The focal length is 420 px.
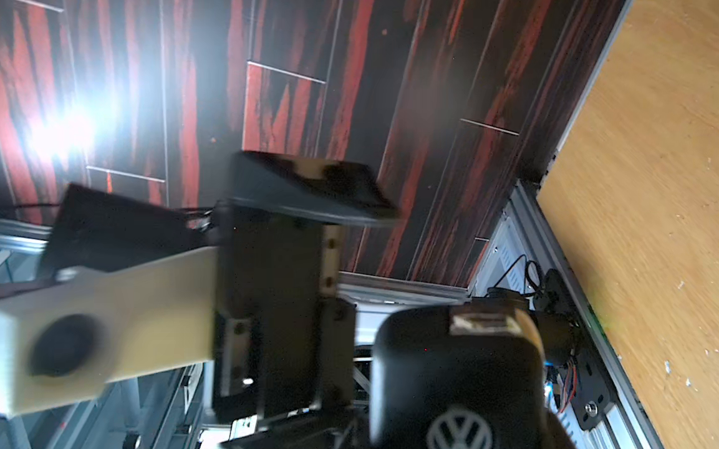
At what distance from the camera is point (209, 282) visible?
206 mm

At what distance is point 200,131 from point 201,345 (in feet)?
1.873

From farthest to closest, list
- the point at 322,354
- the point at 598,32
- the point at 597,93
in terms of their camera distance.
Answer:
the point at 598,32
the point at 597,93
the point at 322,354

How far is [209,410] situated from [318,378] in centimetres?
4.8

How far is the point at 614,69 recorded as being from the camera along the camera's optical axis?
0.510m

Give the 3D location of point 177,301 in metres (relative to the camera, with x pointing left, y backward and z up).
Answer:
(0.073, -0.196, -0.029)

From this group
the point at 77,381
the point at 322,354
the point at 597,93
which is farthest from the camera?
the point at 597,93

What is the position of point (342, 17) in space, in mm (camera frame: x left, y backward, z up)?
(20, -601, 279)

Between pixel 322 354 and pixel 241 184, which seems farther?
pixel 322 354

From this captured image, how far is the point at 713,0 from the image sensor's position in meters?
0.361

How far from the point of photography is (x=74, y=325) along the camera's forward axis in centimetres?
16.0

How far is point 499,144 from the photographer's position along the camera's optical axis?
71.0 centimetres

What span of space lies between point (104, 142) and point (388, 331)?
77.5 centimetres

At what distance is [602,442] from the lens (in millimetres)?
440

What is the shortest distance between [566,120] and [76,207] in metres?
0.687

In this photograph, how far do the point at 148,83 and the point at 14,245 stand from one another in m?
0.388

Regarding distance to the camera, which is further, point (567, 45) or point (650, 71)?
point (567, 45)

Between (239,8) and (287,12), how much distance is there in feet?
0.205

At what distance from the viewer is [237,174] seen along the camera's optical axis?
192 mm

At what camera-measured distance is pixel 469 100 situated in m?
0.665

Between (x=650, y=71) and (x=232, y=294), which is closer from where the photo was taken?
(x=232, y=294)

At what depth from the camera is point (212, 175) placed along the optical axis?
76.4 centimetres

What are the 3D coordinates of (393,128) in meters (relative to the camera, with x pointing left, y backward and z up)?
(-0.062, -0.697, 0.152)
